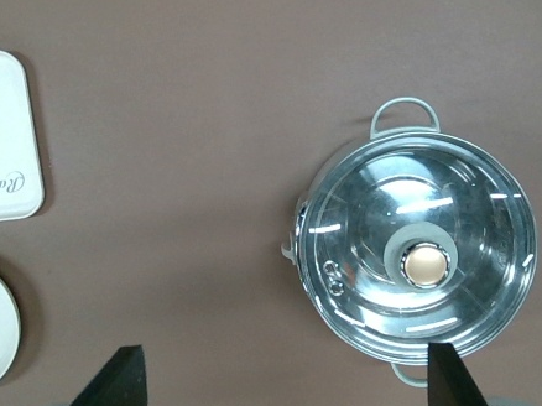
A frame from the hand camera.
pot (x, y)	(416,261)
